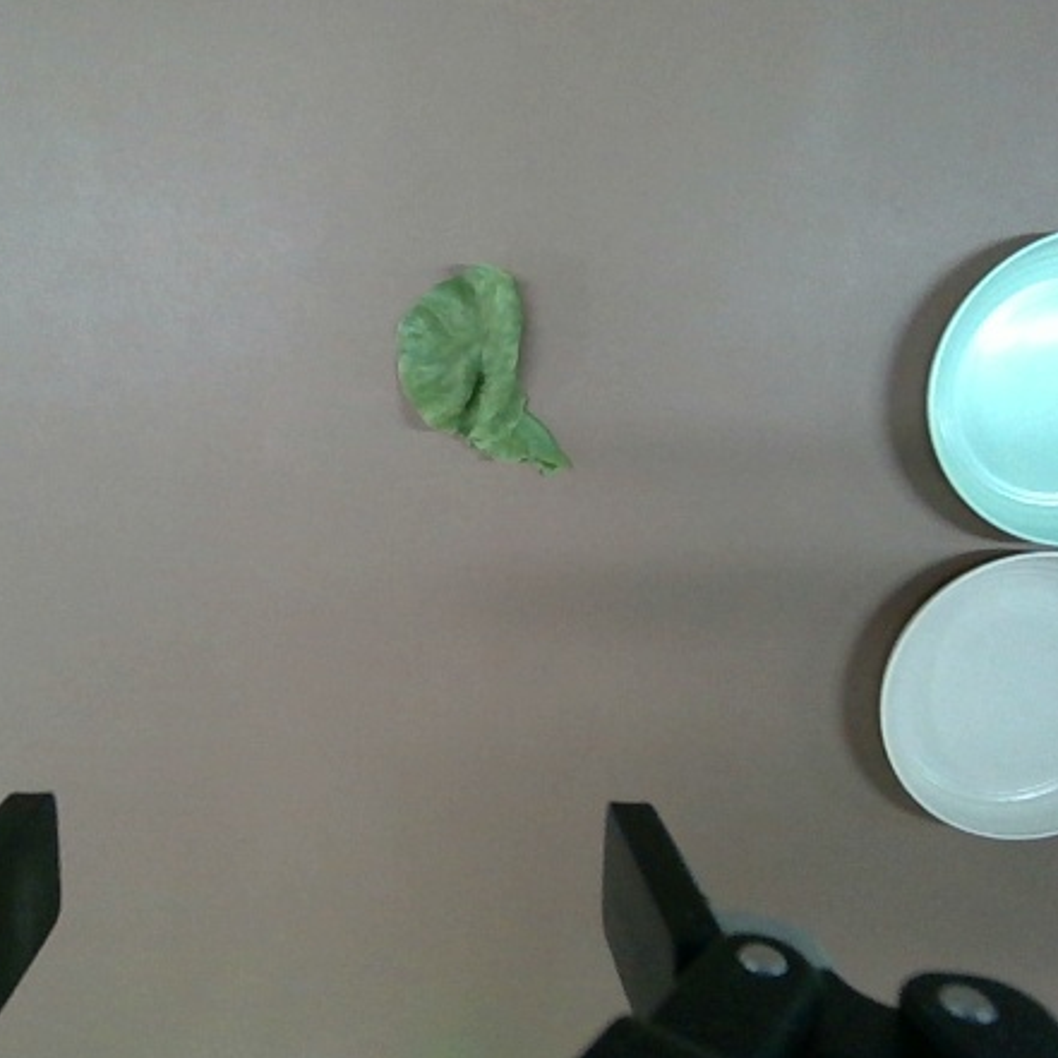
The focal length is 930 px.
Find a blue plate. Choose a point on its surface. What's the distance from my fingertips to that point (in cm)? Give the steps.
Where the fingertips would meet: at (333, 848), depth ≈ 16.4 cm
Blue plate: at (1042, 365), depth ≈ 58.7 cm
Ahead = object depth − fingertip depth = 58.7 − 16.4 = 42.3 cm
Right of the fingertips ≈ 42.5 cm
Down from the fingertips ≈ -14.6 cm
Distance = √(ahead² + right² + down²) = √(42.3² + 42.5² + (-14.6)²) = 61.7 cm
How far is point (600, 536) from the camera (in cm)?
61.9
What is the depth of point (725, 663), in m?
0.63
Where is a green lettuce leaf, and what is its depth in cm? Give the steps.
Pixel: (461, 337)
Edge pixels: (443, 285), (495, 457)
Apparent span = √((495 − 443)² + (457 − 285)²) = 180 px
Actual span ≈ 11.4 cm
Distance = focal length × actual span ÷ apparent span = 930 × 11.4 ÷ 180 = 58.9 cm
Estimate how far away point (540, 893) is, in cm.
66.1
